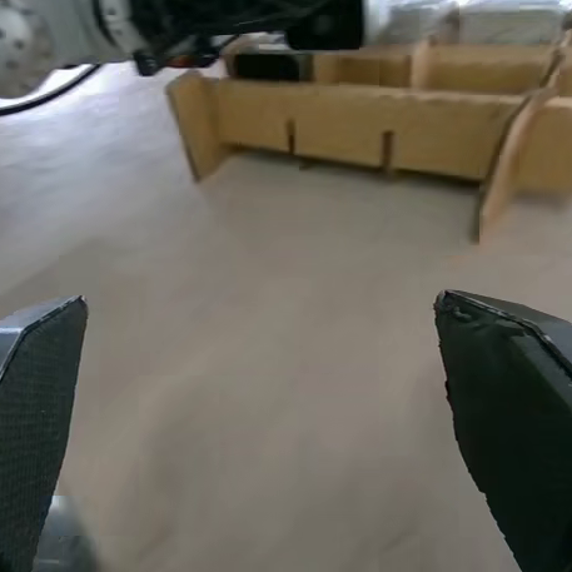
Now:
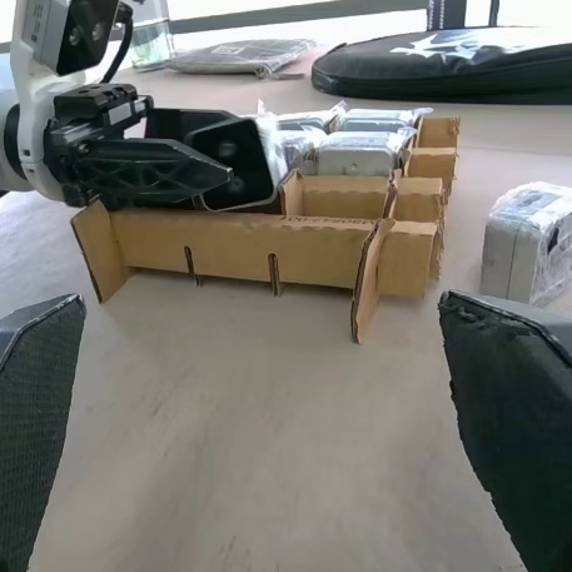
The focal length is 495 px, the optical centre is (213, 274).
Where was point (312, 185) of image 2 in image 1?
[449, 55]
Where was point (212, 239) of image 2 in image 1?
[320, 115]
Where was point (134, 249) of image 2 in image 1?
[233, 126]
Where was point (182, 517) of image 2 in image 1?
[261, 399]
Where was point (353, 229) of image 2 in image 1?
[496, 102]
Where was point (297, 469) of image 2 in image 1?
[393, 368]
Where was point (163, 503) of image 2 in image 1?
[243, 384]
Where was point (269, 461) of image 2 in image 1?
[362, 355]
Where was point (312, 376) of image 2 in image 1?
[421, 272]
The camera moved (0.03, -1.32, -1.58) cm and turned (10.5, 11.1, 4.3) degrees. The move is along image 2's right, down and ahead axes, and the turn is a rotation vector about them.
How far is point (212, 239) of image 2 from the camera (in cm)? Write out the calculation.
In image 1: (320, 115)
Lens distortion: small
Without the rotation = (320, 115) rotated by (-10.5, -11.1, -4.3) degrees = (212, 209)
Parallax in y = 209 - 239 = -30 px
Pixels from centre = 209 - 274 = -65 px
Depth = (focal length * move down - pixels from centre * move ahead) / parallax = (495 * (-1.32) - (-65) * (-1.58)) / (-30) = (-653.4 - 102.7) / (-30) = -756.1 / (-30) = 25.2 cm
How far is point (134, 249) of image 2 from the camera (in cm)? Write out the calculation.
In image 1: (233, 126)
Lens distortion: small
Without the rotation = (233, 126) rotated by (-10.5, -11.1, -4.3) degrees = (130, 222)
Parallax in y = 222 - 249 = -27 px
Pixels from centre = 222 - 274 = -52 px
Depth = (focal length * move down - pixels from centre * move ahead) / parallax = (495 * (-1.32) - (-52) * (-1.58)) / (-27) = (-653.4 - 82.16) / (-27) = -735.56 / (-27) = 27.2 cm
